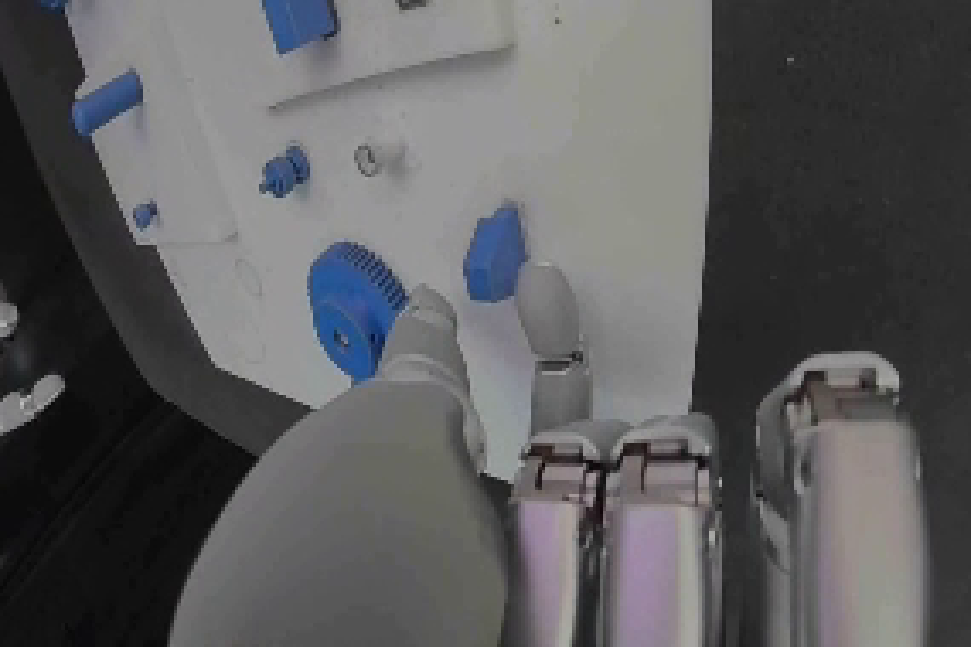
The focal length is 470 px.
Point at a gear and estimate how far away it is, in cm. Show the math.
Location: (356, 304)
Edge pixels: (328, 354), (371, 254)
Apparent size = sqrt((371 - 328)^2 + (354 - 254)^2) = 109 px
Real size ≈ 4.7 cm
Distance = focal length * real size / apparent size = 470 * 4.7 / 109 = 20.3 cm
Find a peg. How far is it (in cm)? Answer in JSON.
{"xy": [495, 257], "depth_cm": 13.4}
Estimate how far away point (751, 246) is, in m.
0.115
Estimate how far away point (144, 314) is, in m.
0.434
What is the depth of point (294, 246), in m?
0.219
